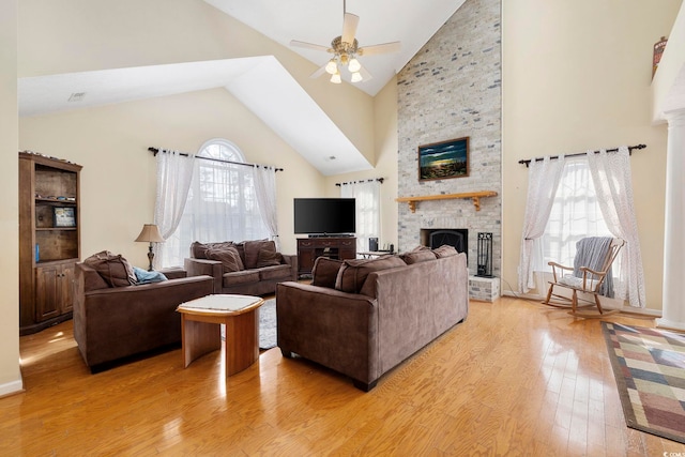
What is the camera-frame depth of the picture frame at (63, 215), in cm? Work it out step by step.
Edges: (53, 217), (75, 217)
Actual size across the line of sight ≈ 29.1 cm
Size in the image = 75 − 53 = 22 px
Focal length ≈ 300 px
Depth = focal length × actual size / size in the image = 300 × 29.1 / 22 = 396.8 cm
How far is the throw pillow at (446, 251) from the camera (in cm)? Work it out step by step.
Edges: (434, 254), (455, 248)
Actual size across the line of sight ≈ 25.3 cm
Size in the image = √((455 − 434)² + (254 − 248)²) = 22 px
Depth = focal length × actual size / size in the image = 300 × 25.3 / 22 = 345.0 cm
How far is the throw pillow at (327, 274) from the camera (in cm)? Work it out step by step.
Edges: (328, 257), (321, 287)
Actual size across the line of sight ≈ 27.7 cm
Size in the image = √((328 − 321)² + (287 − 257)²) = 31 px
Depth = focal length × actual size / size in the image = 300 × 27.7 / 31 = 268.1 cm
